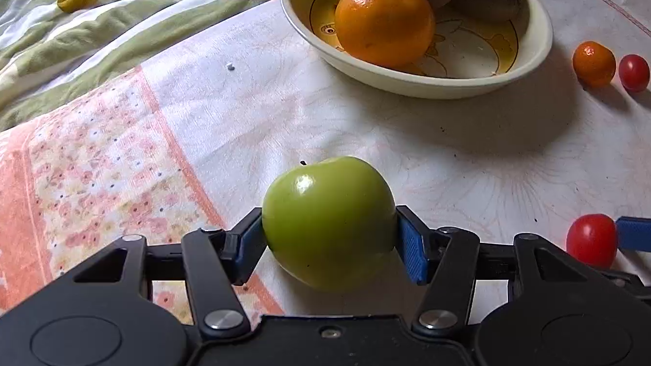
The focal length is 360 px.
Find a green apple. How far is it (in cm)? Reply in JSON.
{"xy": [330, 221], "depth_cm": 11.6}
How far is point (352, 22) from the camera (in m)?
0.20
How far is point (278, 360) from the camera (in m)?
0.05
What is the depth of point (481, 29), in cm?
25.8
